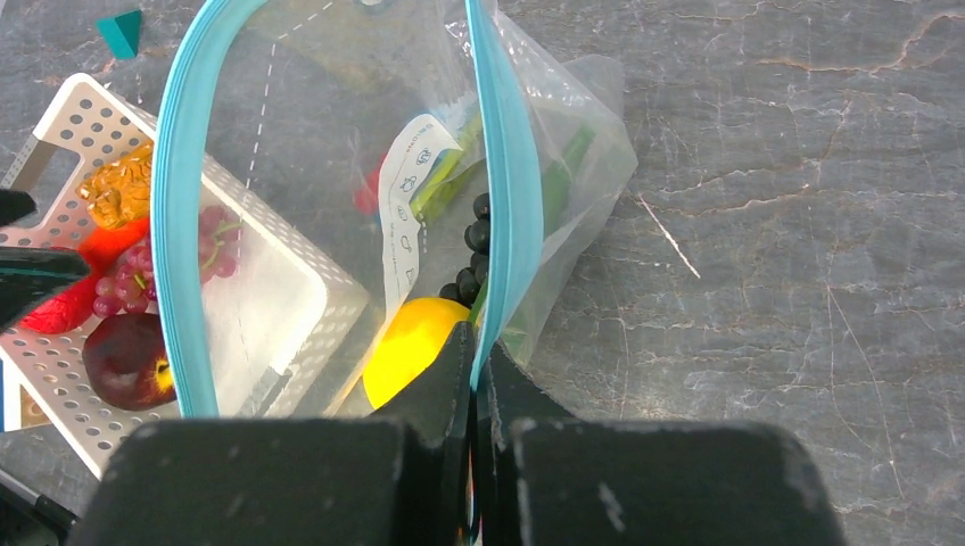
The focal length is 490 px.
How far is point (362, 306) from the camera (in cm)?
36.2
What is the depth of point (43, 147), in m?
0.38
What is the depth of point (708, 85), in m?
0.33
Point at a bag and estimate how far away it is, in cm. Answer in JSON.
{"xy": [373, 110], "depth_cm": 39.8}
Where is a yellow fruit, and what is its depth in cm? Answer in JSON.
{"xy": [427, 317], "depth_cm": 26.6}
